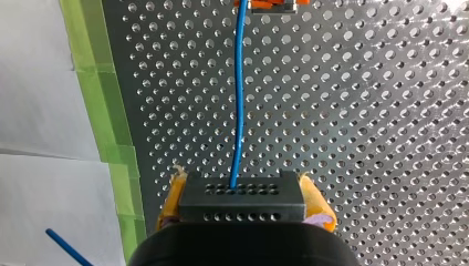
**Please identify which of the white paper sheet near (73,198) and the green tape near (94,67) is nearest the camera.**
green tape

